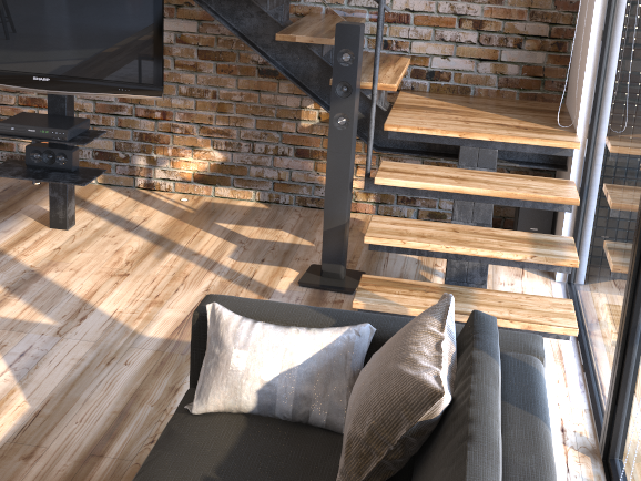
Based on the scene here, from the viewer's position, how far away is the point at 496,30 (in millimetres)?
5149

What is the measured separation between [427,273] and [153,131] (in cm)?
188

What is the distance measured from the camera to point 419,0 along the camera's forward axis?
16.9ft

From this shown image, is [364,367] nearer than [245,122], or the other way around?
[364,367]

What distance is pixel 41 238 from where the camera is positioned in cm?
490

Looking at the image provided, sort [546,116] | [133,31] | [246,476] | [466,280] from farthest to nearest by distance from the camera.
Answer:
[546,116]
[133,31]
[466,280]
[246,476]

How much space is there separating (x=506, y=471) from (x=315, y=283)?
8.09ft

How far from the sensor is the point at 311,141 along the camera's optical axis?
551 centimetres

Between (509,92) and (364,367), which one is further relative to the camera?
(509,92)

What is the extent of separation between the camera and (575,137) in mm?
4462

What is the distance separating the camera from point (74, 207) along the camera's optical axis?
16.7 ft

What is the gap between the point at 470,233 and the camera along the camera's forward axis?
4256 millimetres

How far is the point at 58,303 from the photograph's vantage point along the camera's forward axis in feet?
13.8

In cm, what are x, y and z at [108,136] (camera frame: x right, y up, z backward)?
(-124, 61, -570)

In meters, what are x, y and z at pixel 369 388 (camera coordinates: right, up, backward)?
(0.12, -0.35, -2.39)

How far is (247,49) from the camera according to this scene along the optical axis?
5398mm

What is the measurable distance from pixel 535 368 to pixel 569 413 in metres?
1.08

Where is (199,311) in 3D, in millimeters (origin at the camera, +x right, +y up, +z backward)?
(-346, -203, -2812)

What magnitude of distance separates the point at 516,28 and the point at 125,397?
2.90 meters

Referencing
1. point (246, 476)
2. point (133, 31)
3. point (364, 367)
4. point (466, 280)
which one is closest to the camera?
point (246, 476)

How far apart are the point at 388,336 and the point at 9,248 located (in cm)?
263

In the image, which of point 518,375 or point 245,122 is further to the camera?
point 245,122

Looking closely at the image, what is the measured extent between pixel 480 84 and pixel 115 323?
7.86 ft
